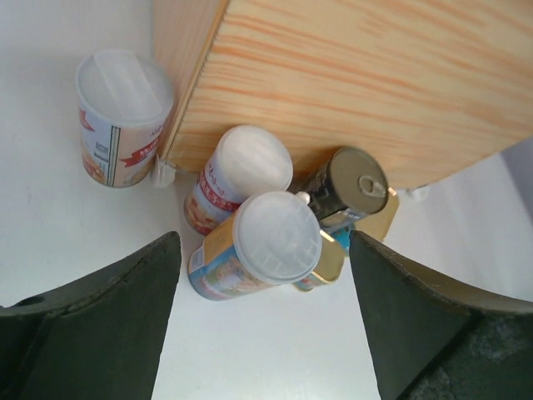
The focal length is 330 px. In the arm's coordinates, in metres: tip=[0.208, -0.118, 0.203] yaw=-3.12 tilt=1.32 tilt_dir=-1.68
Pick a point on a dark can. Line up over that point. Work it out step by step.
Dark can: at (346, 189)
Going straight down, the gripper lands at: (176, 295)
Gap right in the picture ~ 0.133 m
Gap up in the picture ~ 0.094 m
Picture right, in the arm's axes = (cos(yaw), sin(yaw)) = (cos(-3.12), sin(-3.12)) = (-1.000, -0.022)
Picture up, in the arm's axes = (-sin(yaw), cos(yaw)) = (0.022, -1.000)
Move = gap right * picture right + gap up * picture up = 0.133 * (-1.000, -0.022) + 0.094 * (0.022, -1.000) = (-0.131, -0.097) m
Goal = tip + move = (0.208, -0.118) + (-0.131, -0.097) = (0.077, -0.215) m
Distance to move = sqrt((-0.131)**2 + (-0.097)**2) = 0.163 m
Lined up before the move (within 0.02 m)? 0.163 >= 0.02, so no
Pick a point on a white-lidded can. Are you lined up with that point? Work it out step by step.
White-lidded can: at (251, 162)
Going straight down, the gripper lands at: (176, 295)
Gap right in the picture ~ 0.025 m
Gap up in the picture ~ 0.087 m
Picture right, in the arm's axes = (cos(yaw), sin(yaw)) = (cos(-3.12), sin(-3.12)) = (-1.000, -0.022)
Picture up, in the arm's axes = (-sin(yaw), cos(yaw)) = (0.022, -1.000)
Move = gap right * picture right + gap up * picture up = 0.025 * (-1.000, -0.022) + 0.087 * (0.022, -1.000) = (-0.023, -0.088) m
Goal = tip + move = (0.208, -0.118) + (-0.023, -0.088) = (0.185, -0.206) m
Distance to move = sqrt((-0.023)**2 + (-0.088)**2) = 0.091 m
Lined up (within 0.02 m)? 0.091 >= 0.02, so no
